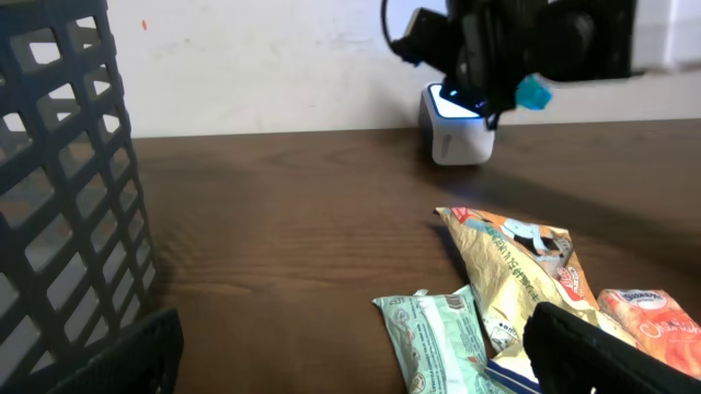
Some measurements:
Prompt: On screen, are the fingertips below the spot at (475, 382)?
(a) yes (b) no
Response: (b)

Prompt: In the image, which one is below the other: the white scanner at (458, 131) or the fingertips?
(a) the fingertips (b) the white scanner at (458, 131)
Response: (a)

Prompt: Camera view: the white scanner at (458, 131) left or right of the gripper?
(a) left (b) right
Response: (b)

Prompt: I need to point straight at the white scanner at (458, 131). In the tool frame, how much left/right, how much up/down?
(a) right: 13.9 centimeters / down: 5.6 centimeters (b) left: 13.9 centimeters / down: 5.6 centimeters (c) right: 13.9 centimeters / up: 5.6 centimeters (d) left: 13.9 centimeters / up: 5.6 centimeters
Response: (a)

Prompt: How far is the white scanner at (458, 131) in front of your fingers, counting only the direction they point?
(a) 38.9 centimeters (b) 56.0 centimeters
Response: (a)

